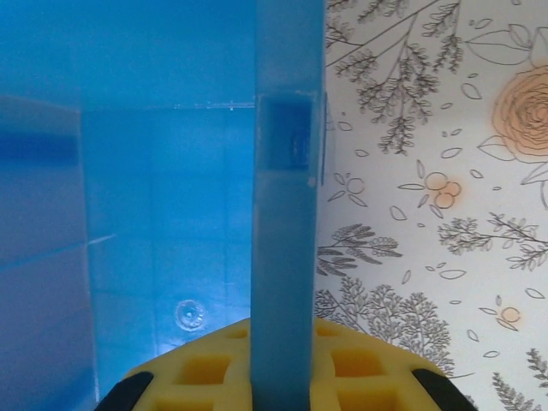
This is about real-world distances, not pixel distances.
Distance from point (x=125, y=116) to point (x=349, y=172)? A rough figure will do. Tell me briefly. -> Estimated: 0.12 meters.
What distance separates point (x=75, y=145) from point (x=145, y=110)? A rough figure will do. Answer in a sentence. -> It's about 0.04 meters.
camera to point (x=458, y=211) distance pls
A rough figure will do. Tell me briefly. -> Depth: 0.16 meters.
